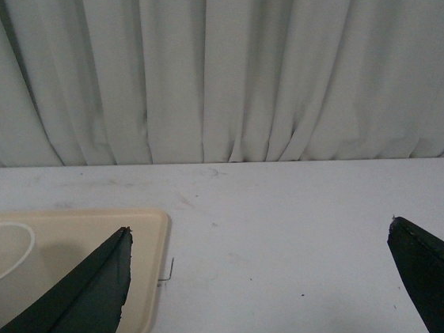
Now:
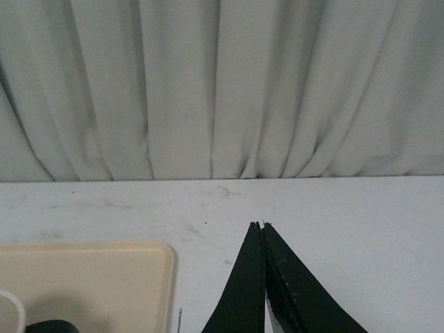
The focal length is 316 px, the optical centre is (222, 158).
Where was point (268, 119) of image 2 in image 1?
[250, 107]
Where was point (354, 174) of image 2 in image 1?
[329, 157]
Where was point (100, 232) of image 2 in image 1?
[105, 204]
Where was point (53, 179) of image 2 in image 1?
[63, 164]
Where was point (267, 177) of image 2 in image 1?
[252, 161]
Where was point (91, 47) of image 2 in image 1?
[99, 45]
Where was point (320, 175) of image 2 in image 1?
[299, 159]
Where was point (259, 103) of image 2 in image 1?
[241, 92]
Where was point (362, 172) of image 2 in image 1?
[336, 156]
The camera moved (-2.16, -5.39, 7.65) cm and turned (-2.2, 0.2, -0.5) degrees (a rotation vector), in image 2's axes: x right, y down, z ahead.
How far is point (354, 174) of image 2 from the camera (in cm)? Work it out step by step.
Match in image 1: (329, 157)
Lens distortion: small
Corrected for the turn = (329, 157) rotated by (2.2, -0.2, 0.5) degrees = (328, 146)
Parallax in y = 146 - 174 = -28 px
Pixels from centre = 146 - 158 = -12 px
Depth = (focal length · move down - pixels from centre · move ahead) / parallax = (316 · (-5.39) - (-12) · 7.65) / (-28) = (-1703.24 - (-91.8)) / (-28) = -1611.44 / (-28) = 57.6 cm
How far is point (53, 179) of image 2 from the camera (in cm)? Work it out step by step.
Match in image 1: (63, 164)
Lens distortion: small
Corrected for the turn = (63, 164) rotated by (2.2, -0.2, 0.5) degrees = (62, 150)
Parallax in y = 150 - 179 = -29 px
Pixels from centre = 150 - 158 = -8 px
Depth = (focal length · move down - pixels from centre · move ahead) / parallax = (316 · (-5.39) - (-8) · 7.65) / (-29) = (-1703.24 - (-61.2)) / (-29) = -1642.04 / (-29) = 56.6 cm
